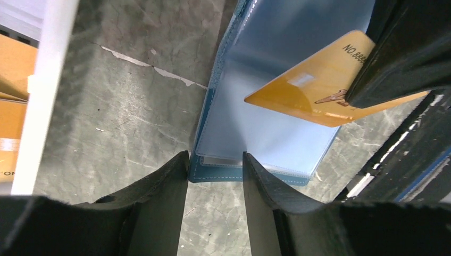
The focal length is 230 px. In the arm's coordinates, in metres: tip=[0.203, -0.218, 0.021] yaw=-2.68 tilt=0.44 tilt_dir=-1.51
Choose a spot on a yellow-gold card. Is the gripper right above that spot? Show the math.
Yellow-gold card: pixel (304, 94)
Where the gripper would land: (215, 156)
Gap right in the image ≈ 0.039 m
Gap up in the image ≈ 0.049 m
Image right, in the arm's axes = (cos(yaw), sin(yaw)) = (cos(-2.68), sin(-2.68)) = (-0.895, -0.445)
Image up, in the arm's axes = (-sin(yaw), cos(yaw)) = (0.445, -0.895)
Move = gap right · image right + gap up · image up = 0.039 · (-0.895, -0.445) + 0.049 · (0.445, -0.895) = (-0.013, -0.061) m
Goal = tip + move = (0.203, -0.218) + (-0.013, -0.061) = (0.190, -0.279) m
Distance to move = √((-0.013)² + (-0.061)²) = 0.062 m
Lined up (within 0.02 m)? 0.062 ≥ 0.02, so no
